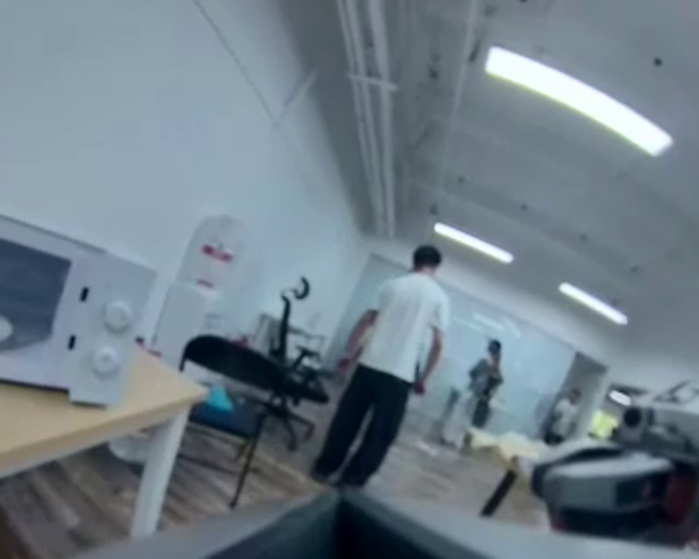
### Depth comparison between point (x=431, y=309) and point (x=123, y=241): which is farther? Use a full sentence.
Out of point (x=431, y=309) and point (x=123, y=241), the one further from the camera is point (x=431, y=309).

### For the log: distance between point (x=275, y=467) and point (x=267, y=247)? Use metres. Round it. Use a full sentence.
The distance separating point (x=275, y=467) and point (x=267, y=247) is roughly 1.8 meters.

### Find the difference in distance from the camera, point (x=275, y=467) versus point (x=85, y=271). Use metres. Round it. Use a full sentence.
The offset in depth of point (x=275, y=467) relative to point (x=85, y=271) is 1.2 meters.

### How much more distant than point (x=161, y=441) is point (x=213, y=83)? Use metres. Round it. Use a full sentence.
Point (x=213, y=83) is more remote from the camera than point (x=161, y=441) by 0.9 meters.

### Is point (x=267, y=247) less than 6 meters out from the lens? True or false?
true

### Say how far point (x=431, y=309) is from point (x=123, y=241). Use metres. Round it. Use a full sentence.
The distance from point (x=431, y=309) to point (x=123, y=241) is 1.7 meters.

